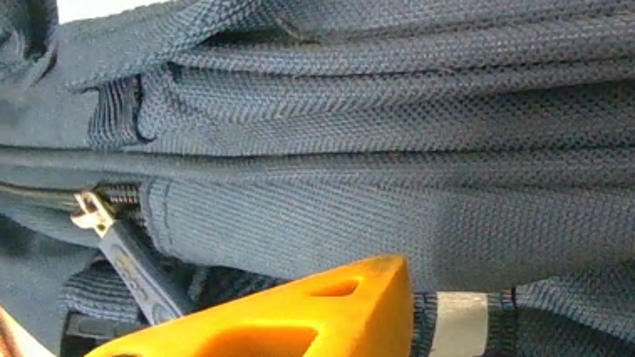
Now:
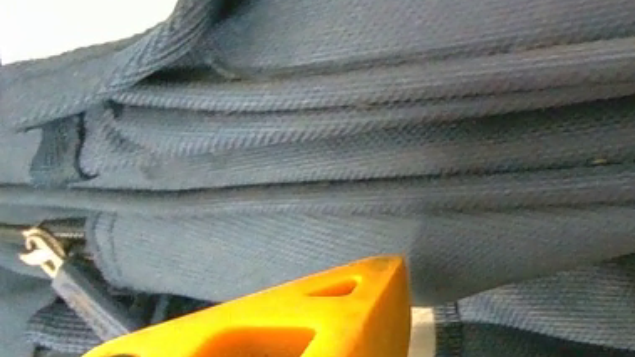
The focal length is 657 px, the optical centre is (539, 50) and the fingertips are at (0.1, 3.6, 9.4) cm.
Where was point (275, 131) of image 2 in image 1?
[347, 96]
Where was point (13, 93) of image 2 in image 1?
[71, 53]
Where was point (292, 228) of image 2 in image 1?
[358, 199]
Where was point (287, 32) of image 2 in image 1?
out of view
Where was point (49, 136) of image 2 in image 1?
[106, 98]
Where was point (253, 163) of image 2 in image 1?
[320, 131]
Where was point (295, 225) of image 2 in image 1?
[362, 196]
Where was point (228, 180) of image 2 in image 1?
[292, 147]
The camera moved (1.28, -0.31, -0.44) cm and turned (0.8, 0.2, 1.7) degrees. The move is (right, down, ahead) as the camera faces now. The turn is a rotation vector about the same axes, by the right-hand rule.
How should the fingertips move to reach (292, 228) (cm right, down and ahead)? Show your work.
In image 1: (358, 199)
Lens distortion: small
Corrected for the turn = (358, 199) rotated by (-0.8, -0.2, -1.7) degrees = (360, 214)
Parallax in x = 360 - 292 = 68 px
Pixels from centre = 360 - 539 = -179 px
Depth = (focal length * move right - pixels from centre * move ahead) / parallax = (657 * 1.28 - (-179) * (-0.44)) / 68 = (840.96 - 78.76) / 68 = 762.2 / 68 = 11.2 cm
Right of the camera = (x - centre x) * depth / focal length = (292 - 539) * 11.2 / 657 = -4.2 cm
Down from the camera = (y - centre y) * depth / focal length = (228 - 50) * 11.2 / 657 = 3.0 cm
From the fingertips = (right, down, depth) - fingertips = (-4.2, 3.0, 11.2) - (0.1, 3.6, 9.4) = (-4.3, -0.6, 1.8) cm
Between the fingers? no
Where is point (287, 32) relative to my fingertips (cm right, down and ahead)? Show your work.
In image 1: out of view, so can't triangulate
Depth ≈ 9.8 cm
Right of the camera = (x - centre x) * depth / focal length = (287 - 539) * 9.8 / 657 = -3.8 cm
Down from the camera = (y - centre y) * depth / focal length = (32 - 50) * 9.8 / 657 = -0.3 cm
From the fingertips = (right, down, depth) - fingertips = (-3.8, -0.3, 9.8) - (0.1, 3.6, 9.4) = (-3.9, -3.9, 0.4) cm
Between the fingers? no
